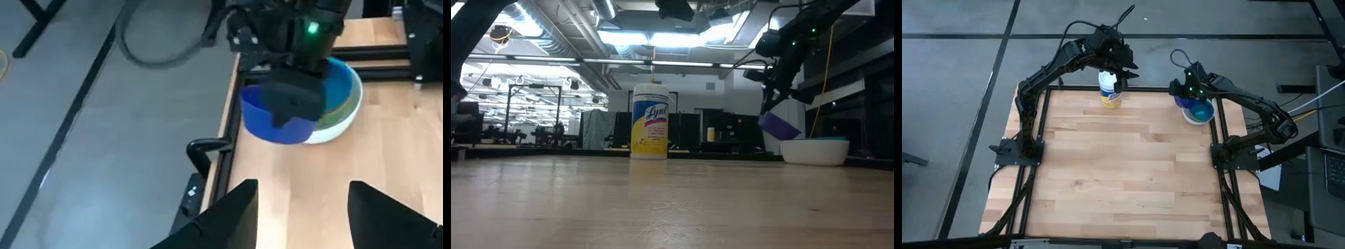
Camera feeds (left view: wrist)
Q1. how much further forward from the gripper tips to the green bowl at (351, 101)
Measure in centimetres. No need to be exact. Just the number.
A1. 41

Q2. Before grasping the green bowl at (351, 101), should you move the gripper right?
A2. Yes

